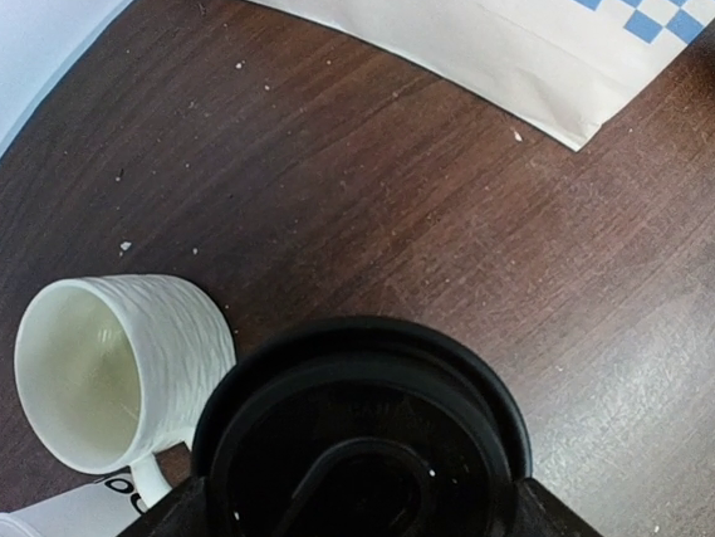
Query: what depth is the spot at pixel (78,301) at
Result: roughly 0.175 m
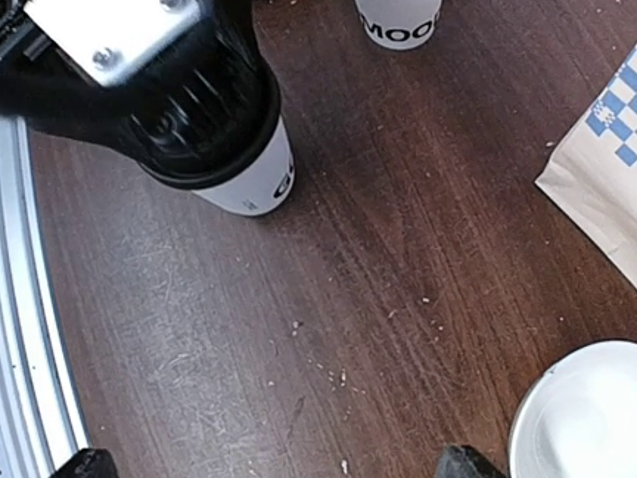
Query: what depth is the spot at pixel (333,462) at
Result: roughly 0.315 m
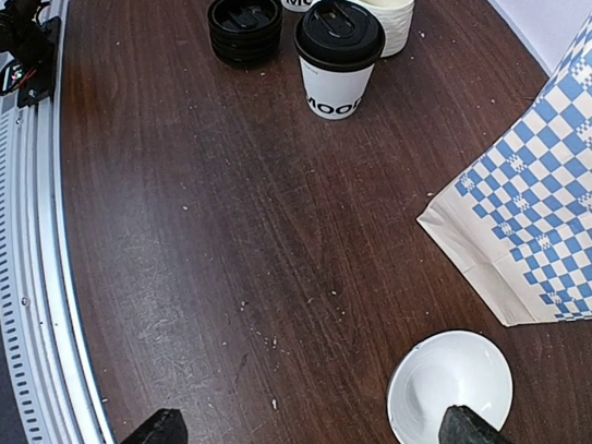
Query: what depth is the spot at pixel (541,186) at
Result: roughly 0.195 m
